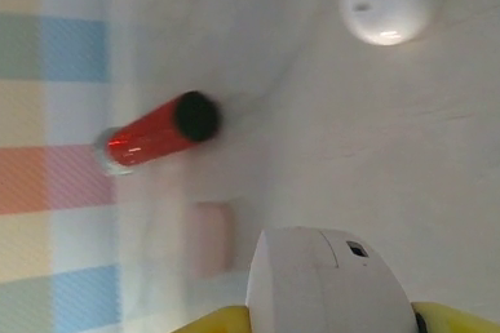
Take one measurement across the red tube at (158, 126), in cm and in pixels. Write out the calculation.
Actual span: about 3.8 cm
Edge pixels: (152, 110), (171, 154)
Apparent span = sqrt((171 - 152)^2 + (154 - 110)^2) = 48 px
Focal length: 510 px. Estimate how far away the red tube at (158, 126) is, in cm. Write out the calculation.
Distance from the camera = focal length * actual span / apparent span = 510 * 3.8 / 48 = 40.4 cm
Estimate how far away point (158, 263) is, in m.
0.528
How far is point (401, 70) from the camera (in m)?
0.225
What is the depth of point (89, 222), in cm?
71.0
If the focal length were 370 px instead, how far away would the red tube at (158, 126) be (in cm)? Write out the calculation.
Distance from the camera = focal length * actual span / apparent span = 370 * 3.8 / 48 = 29.3 cm
